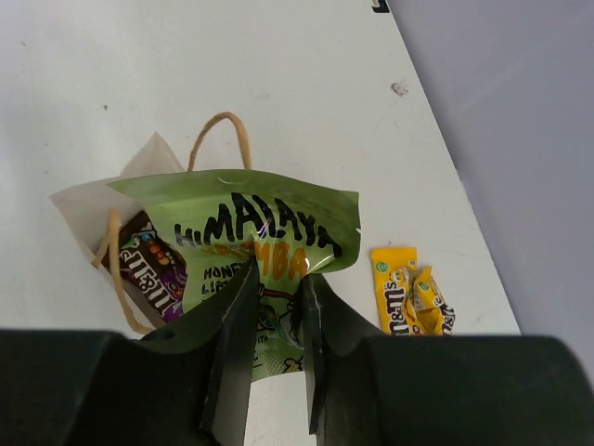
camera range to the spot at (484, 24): 20 in
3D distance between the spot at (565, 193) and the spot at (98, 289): 22 in
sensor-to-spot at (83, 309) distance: 15 in
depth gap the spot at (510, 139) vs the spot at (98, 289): 5 in
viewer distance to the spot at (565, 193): 18 in
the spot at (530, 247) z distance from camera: 20 in
